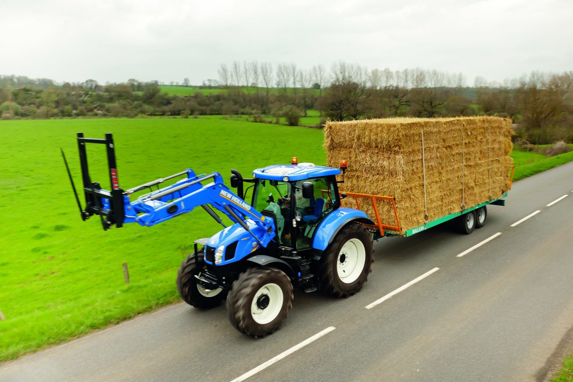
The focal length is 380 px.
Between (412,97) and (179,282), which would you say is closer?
(179,282)

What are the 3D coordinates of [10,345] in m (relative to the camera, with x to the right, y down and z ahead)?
(-4.19, 2.35, 5.73)

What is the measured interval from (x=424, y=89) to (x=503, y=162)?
37411 mm

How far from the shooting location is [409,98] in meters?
44.3

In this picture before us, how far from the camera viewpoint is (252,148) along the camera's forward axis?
31906mm

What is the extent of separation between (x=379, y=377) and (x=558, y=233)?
853cm

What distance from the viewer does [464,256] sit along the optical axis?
892cm

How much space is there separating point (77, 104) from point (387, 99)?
35323mm

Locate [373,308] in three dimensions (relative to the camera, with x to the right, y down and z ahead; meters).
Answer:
(1.53, 2.07, 6.62)

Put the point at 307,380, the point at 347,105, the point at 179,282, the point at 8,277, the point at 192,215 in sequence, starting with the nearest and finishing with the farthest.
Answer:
the point at 307,380
the point at 179,282
the point at 8,277
the point at 192,215
the point at 347,105

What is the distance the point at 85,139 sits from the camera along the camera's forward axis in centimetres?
504

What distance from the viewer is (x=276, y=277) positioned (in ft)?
19.1

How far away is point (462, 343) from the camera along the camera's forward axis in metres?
5.43

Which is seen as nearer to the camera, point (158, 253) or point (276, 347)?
point (276, 347)

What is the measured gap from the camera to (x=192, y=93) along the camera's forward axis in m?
61.0

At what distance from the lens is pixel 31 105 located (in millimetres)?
38625

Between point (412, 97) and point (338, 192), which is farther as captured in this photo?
point (412, 97)

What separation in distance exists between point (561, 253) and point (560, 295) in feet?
8.69

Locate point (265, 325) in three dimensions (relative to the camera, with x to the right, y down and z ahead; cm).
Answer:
(-32, 206, 578)

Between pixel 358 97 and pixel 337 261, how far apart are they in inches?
1569

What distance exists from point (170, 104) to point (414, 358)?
5151 cm

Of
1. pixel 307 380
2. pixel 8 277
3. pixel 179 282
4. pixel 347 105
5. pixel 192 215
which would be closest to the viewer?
pixel 307 380

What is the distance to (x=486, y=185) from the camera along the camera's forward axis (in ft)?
34.9
